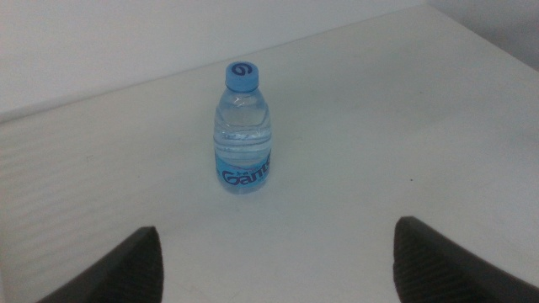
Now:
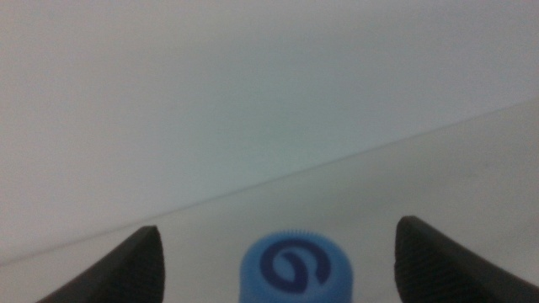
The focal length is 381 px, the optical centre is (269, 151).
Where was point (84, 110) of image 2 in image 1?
[122, 11]
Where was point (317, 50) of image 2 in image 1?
out of view
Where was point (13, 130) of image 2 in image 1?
[81, 23]
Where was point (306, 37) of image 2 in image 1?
out of view
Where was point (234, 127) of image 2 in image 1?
[213, 22]
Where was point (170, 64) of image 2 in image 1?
out of view
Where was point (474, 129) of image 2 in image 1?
[383, 24]
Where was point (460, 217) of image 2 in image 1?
[355, 84]
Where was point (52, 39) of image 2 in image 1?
out of view
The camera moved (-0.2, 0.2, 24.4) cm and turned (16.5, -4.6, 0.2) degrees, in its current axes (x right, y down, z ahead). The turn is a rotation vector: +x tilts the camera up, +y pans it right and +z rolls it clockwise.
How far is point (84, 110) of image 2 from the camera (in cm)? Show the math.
Same point in image 1: (122, 11)
Lens distortion: small
With the camera's turn undone = (122, 11) rotated by (-16.5, 4.6, -0.2) degrees = (163, 129)
Disparity in x = 163 - 84 = 79 px
Pixels from centre = 163 - 269 = -106 px
Depth = (focal length * move right - pixels from centre * move ahead) / disparity = (381 * (-0.2) - (-106) * 24.4) / 79 = (-76.2 - (-2586.4)) / 79 = 2510.2 / 79 = 31.8 cm
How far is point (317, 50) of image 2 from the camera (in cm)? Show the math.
Same point in image 1: out of view, so can't triangulate
Estimated depth ≈ 39.0 cm
